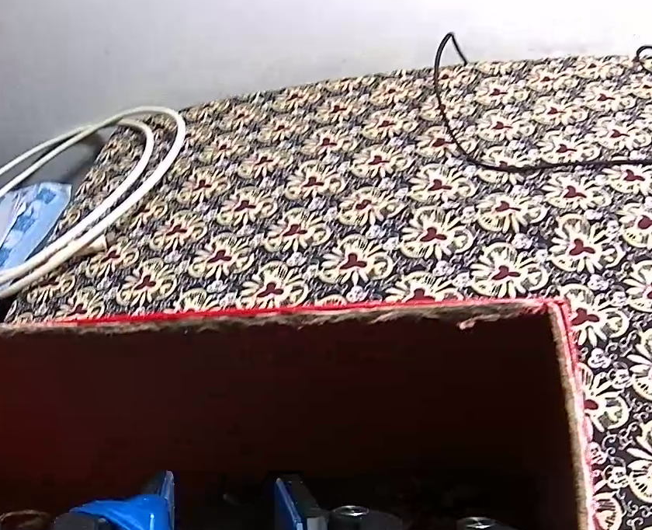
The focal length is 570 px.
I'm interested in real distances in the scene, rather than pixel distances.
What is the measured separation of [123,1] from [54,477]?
0.418 metres

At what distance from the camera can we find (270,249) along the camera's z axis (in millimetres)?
355

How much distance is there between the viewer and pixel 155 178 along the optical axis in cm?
40.5

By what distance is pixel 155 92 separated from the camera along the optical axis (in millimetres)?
527

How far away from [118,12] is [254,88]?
0.475 feet

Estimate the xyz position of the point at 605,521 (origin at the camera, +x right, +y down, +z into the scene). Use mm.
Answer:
(117, 97, 198)

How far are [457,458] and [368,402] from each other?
0.039 m

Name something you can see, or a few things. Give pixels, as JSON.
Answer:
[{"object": "coiled white cable", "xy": [50, 200]}, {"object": "black cord", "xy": [578, 162]}]

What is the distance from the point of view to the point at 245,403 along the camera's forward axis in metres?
0.167

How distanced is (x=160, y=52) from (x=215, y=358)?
16.83 inches

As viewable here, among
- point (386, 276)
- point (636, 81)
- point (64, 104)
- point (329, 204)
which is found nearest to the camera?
point (386, 276)

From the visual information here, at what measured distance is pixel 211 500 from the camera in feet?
0.697

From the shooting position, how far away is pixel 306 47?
48.8 centimetres

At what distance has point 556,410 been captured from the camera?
0.389ft

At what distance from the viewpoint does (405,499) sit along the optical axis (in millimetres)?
179

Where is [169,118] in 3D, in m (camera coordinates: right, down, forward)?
(-0.142, -0.140, 0.521)

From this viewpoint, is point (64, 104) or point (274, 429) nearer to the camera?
point (274, 429)

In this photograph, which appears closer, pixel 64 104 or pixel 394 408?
pixel 394 408
